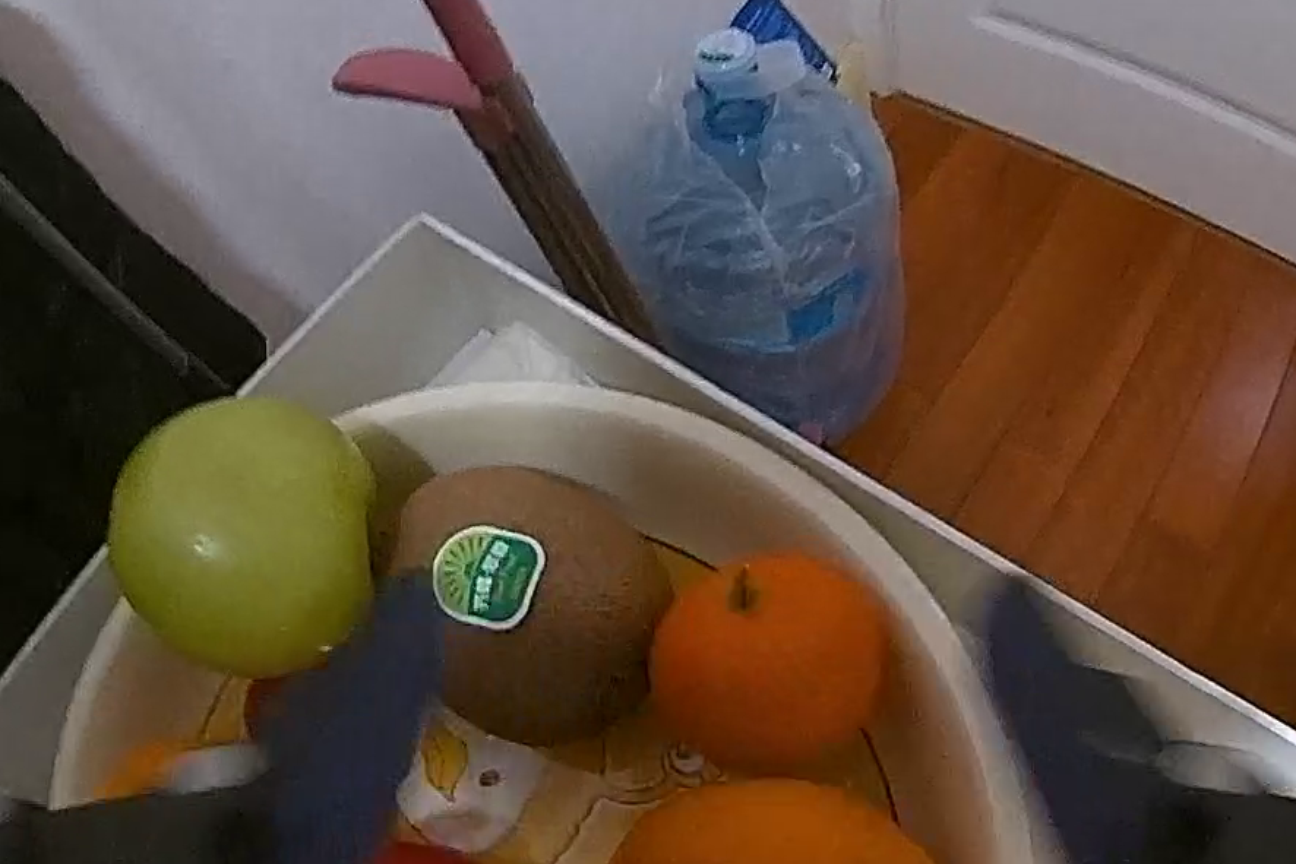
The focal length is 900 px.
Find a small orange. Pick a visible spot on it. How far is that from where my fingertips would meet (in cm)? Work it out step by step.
Where the fingertips would meet: at (712, 603), depth ≈ 12.9 cm
Small orange: at (770, 648), depth ≈ 13.6 cm
Ahead = object depth - fingertip depth = 13.6 - 12.9 = 0.7 cm
Right of the fingertips ≈ 0.9 cm
Down from the fingertips ≈ 0.9 cm
Total distance = √(ahead² + right² + down²) = √(0.7² + 0.9² + 0.9²) = 1.5 cm
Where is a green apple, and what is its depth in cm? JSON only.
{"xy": [242, 534], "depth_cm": 13.5}
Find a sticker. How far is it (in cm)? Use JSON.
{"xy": [490, 576], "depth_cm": 14.9}
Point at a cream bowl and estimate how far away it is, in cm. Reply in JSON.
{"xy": [979, 763], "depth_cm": 12.7}
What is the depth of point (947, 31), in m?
1.135
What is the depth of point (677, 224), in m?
0.750
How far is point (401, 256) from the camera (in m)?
0.208
